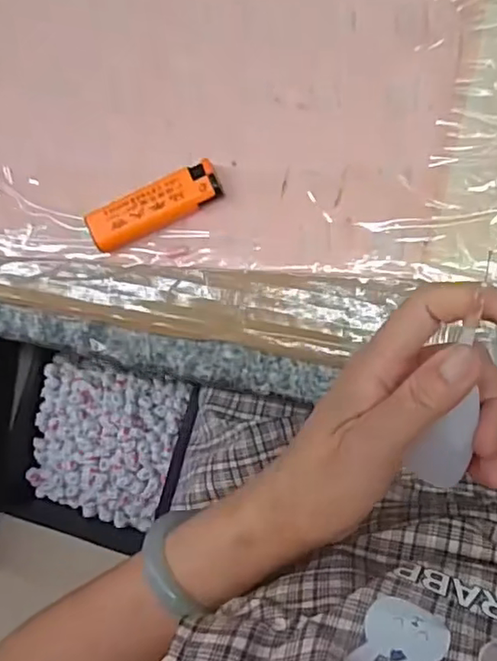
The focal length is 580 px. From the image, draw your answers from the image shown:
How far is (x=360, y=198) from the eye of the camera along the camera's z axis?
0.33 m

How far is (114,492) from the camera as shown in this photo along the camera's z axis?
3.612ft

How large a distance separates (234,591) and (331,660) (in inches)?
2.88

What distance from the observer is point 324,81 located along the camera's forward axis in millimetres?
347

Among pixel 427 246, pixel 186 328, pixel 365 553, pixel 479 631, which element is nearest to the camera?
pixel 479 631

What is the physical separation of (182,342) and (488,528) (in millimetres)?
207

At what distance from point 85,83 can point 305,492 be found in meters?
0.28

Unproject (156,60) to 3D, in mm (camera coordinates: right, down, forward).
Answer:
(-50, -159, 375)

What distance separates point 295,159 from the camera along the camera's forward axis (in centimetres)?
34.7

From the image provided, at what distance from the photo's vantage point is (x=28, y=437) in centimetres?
115.0

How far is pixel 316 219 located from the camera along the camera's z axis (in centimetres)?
33.9

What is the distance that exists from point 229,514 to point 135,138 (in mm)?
238

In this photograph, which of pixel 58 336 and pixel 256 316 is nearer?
pixel 256 316

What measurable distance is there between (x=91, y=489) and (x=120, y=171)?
0.87 metres

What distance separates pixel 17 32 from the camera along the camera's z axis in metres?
0.39

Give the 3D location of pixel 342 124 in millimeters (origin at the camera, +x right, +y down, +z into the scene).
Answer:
(57, -118, 342)

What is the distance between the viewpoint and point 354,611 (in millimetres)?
209

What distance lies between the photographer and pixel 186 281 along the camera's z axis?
358mm

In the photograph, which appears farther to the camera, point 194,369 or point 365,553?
point 194,369

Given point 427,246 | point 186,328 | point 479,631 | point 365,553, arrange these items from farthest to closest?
point 186,328 → point 427,246 → point 365,553 → point 479,631

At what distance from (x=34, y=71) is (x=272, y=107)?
146mm

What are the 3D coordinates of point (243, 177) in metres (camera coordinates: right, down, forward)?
(0.000, -0.089, 0.356)

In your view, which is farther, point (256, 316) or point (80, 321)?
point (80, 321)
